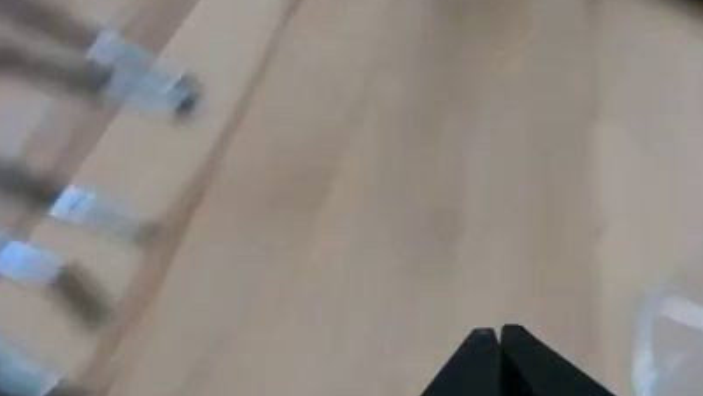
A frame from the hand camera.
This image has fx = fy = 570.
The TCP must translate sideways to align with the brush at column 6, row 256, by 6.1 inches to the left.
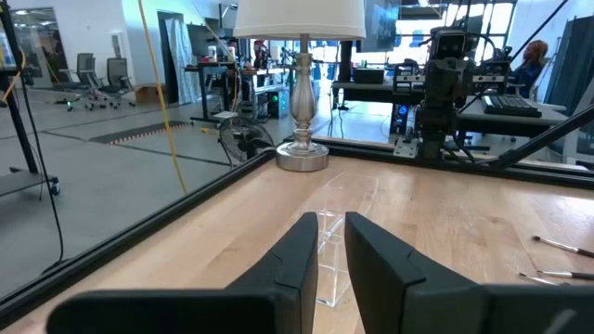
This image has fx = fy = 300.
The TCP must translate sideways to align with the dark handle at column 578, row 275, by 12.8 inches to the right.
